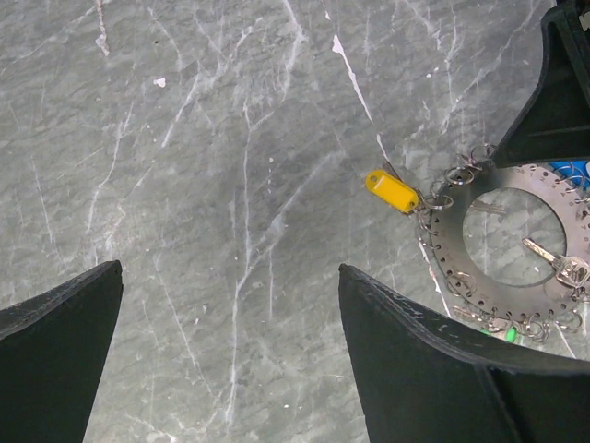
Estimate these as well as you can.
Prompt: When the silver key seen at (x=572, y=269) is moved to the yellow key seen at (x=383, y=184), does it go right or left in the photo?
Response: Left.

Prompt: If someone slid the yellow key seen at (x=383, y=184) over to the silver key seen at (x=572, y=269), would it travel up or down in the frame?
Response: Down.

